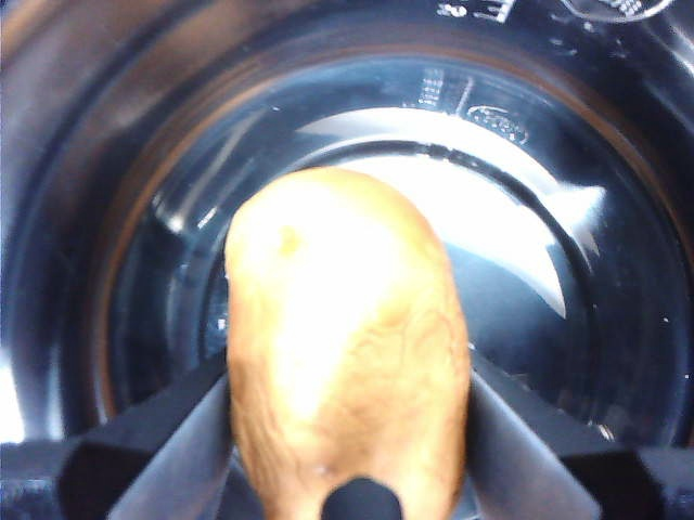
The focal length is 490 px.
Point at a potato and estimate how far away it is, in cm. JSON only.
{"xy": [342, 347], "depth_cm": 8.1}
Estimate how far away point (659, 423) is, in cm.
14.8
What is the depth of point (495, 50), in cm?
14.3
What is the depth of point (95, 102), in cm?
12.0
